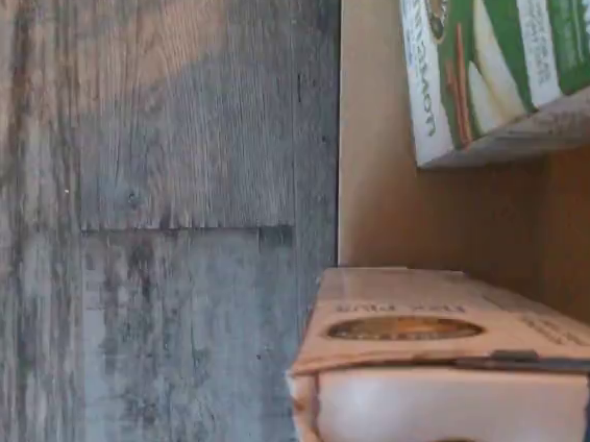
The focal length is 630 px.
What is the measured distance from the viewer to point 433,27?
0.23 metres

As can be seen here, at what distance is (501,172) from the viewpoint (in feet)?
0.99

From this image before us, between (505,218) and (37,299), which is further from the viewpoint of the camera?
(37,299)

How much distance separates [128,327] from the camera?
389mm

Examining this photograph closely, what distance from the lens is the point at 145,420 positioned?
38.8cm

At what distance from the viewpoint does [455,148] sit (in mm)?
229

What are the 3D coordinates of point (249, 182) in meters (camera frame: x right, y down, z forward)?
(-0.028, -0.023, 0.388)

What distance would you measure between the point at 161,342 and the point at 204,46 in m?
0.18

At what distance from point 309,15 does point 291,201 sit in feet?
0.37

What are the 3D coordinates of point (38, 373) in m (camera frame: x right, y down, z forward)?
(-0.159, 0.094, 0.392)

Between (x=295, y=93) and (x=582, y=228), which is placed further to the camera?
(x=295, y=93)

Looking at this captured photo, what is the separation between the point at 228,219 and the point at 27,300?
0.13 metres

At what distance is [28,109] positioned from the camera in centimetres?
39.5

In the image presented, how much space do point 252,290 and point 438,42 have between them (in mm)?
207

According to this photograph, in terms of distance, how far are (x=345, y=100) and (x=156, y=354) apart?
196mm

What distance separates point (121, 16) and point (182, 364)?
0.712ft

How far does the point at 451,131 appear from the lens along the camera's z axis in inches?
8.89

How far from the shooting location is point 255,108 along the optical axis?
0.39 metres

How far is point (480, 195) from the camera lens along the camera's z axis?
0.30 meters

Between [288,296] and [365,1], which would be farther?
[288,296]

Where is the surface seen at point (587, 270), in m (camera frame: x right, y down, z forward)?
(0.141, 0.024, 0.301)
